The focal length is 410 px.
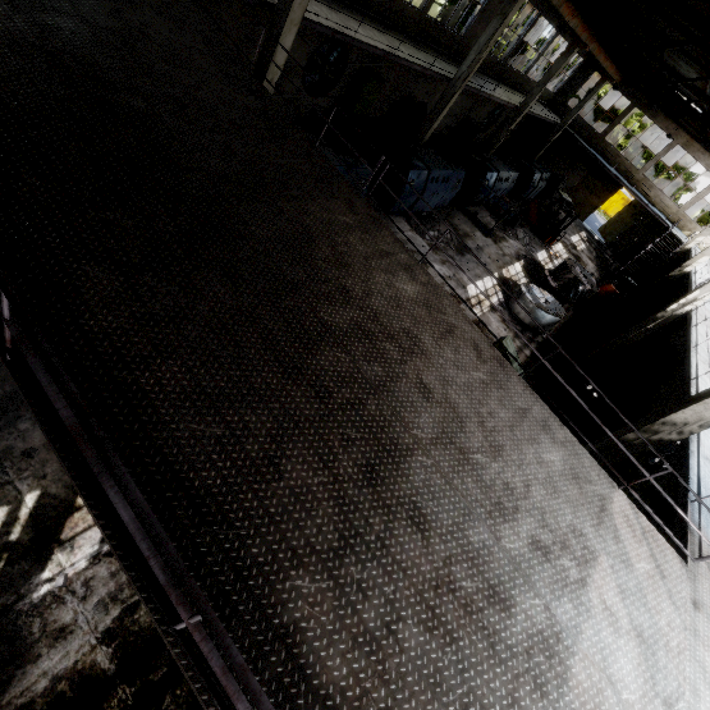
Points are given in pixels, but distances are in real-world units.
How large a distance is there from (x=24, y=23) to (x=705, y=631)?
996 cm

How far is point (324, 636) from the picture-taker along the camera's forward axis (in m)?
2.49

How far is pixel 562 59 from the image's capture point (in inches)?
875

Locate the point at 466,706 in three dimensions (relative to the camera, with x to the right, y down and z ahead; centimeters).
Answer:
(73, 233, 273)

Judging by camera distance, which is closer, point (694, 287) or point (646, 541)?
point (646, 541)

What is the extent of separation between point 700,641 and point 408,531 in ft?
12.5

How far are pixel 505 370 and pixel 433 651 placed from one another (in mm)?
3648

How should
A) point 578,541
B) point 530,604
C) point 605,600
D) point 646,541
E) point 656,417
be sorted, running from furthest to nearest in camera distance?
point 656,417 → point 646,541 → point 578,541 → point 605,600 → point 530,604

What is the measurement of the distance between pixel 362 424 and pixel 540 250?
79.8 ft

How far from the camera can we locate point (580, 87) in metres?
32.9

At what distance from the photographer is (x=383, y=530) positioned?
3.15 metres

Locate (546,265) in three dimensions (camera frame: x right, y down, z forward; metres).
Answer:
(10.66, -5.00, 23.38)

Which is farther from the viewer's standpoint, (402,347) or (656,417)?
(656,417)

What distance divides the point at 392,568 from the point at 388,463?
32.8 inches

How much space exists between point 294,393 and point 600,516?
3.92 metres

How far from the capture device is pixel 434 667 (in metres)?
2.76

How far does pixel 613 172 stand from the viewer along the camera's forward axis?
3128 centimetres

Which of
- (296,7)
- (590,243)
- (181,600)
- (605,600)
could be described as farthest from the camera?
(590,243)

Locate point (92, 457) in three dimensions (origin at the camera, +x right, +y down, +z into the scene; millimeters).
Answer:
(-1320, 513, 1998)

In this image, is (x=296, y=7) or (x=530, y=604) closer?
(x=530, y=604)

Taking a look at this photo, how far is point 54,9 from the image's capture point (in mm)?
4782

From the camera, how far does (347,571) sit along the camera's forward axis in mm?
2809

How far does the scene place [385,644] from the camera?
2.67 metres
